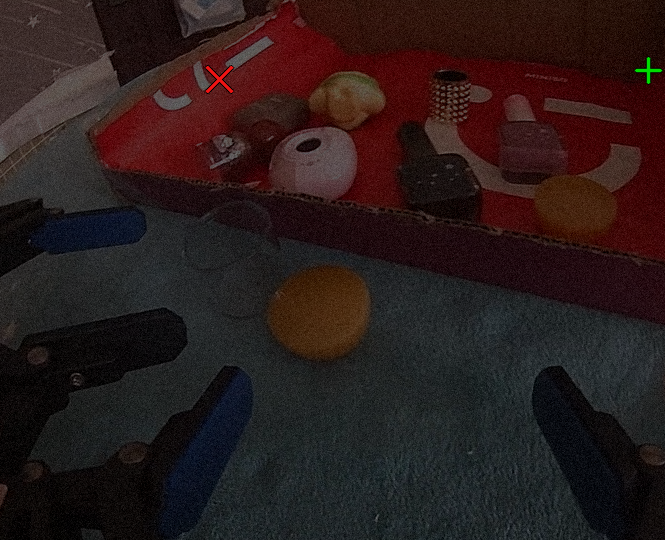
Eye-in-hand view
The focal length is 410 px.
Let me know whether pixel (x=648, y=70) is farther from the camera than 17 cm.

Yes

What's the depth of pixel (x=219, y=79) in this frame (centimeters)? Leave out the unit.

30.5

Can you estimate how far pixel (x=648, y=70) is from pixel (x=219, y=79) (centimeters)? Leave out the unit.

35.9

